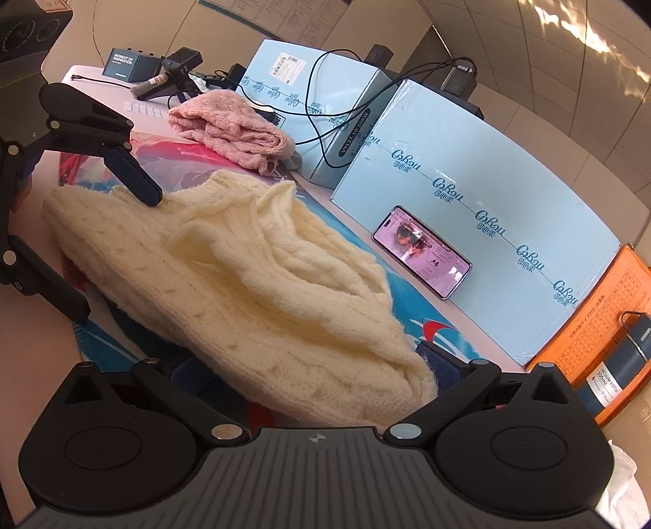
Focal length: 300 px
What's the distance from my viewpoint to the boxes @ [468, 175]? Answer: ~42.8 centimetres
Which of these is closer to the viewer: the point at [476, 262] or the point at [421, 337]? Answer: the point at [421, 337]
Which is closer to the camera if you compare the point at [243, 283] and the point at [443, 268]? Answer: the point at [243, 283]
